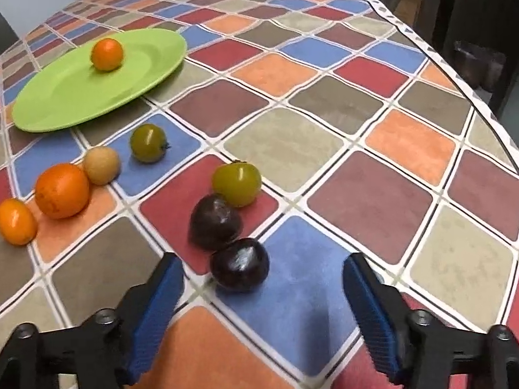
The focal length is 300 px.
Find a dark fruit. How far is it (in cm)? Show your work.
Position in the image: (240, 265)
Opposite edges: (215, 280), (267, 253)
Size in the image = √((267 - 215)² + (280 - 253)²) = 59 px
Physical size ≈ 2.8 cm
Distance from the camera = focal length · physical size / size in the image = 300 · 2.8 / 59 = 14.2 cm
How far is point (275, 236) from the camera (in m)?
0.169
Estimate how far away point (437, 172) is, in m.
0.199
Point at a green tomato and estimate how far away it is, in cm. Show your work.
Position in the image: (238, 181)
Opposite edges: (219, 166), (256, 197)
Size in the image = √((256 - 219)² + (197 - 166)²) = 48 px
Physical size ≈ 2.8 cm
Distance from the camera = focal length · physical size / size in the image = 300 · 2.8 / 48 = 17.5 cm
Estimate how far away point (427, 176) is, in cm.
19.6
